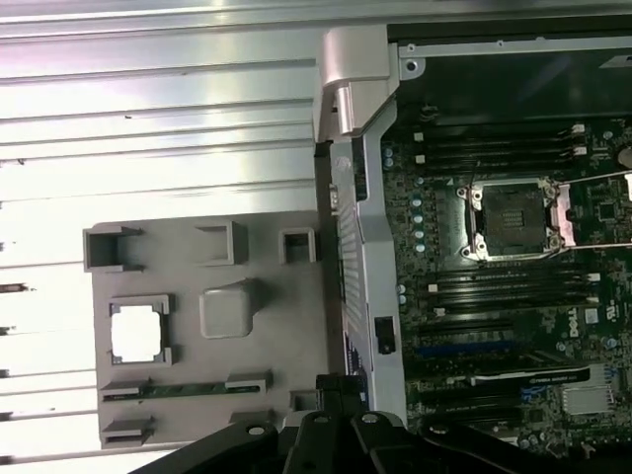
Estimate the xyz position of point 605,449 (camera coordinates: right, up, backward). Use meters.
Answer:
(0.269, -0.193, -0.358)

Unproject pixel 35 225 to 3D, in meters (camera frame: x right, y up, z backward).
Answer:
(-0.269, 0.016, -0.370)

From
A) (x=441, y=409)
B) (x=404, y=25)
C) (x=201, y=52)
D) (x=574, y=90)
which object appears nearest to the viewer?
(x=404, y=25)

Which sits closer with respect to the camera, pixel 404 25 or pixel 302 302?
pixel 404 25

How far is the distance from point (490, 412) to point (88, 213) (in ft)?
1.373

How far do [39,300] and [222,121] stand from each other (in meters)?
0.243

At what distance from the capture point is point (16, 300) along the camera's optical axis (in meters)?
0.367

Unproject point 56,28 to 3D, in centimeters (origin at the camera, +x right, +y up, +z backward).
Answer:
(-25.3, 20.8, -37.6)

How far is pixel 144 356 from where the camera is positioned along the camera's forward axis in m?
0.348

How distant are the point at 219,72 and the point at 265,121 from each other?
0.066m

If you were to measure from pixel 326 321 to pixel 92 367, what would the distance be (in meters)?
0.226

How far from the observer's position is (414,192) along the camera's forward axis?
1.188ft

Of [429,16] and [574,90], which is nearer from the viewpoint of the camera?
[574,90]

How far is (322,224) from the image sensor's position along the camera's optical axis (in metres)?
0.361

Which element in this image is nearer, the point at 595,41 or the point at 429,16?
the point at 595,41

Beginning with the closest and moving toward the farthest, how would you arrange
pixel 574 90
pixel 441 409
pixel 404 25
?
pixel 404 25 → pixel 574 90 → pixel 441 409

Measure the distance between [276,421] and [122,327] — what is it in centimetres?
16.4

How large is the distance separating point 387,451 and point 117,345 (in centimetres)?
32.0

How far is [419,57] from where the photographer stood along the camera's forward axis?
21.5 cm

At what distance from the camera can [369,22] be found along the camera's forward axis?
0.387 metres

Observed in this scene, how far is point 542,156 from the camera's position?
364 millimetres

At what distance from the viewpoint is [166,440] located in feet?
1.179

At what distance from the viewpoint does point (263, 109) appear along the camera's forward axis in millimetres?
379
